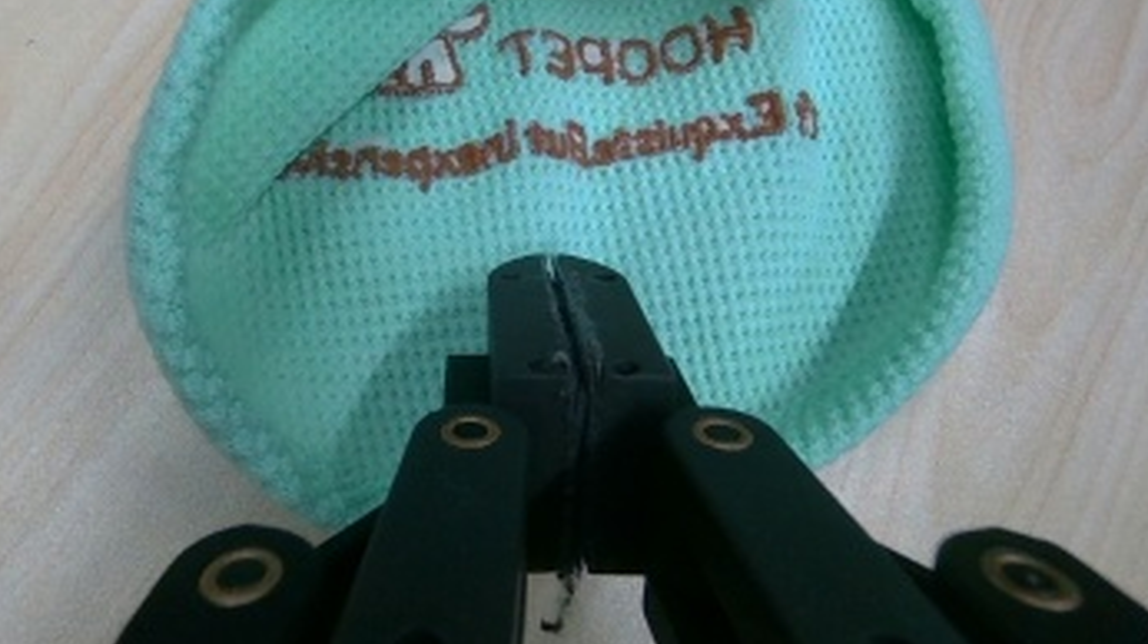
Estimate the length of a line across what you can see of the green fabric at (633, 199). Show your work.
Real size ≈ 14.3 cm
Endpoints: (131, 199), (1006, 199)
Size in the image = 1006 − 131 = 875 px
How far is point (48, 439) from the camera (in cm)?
10.5
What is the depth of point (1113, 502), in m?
0.117
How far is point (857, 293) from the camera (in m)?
0.120
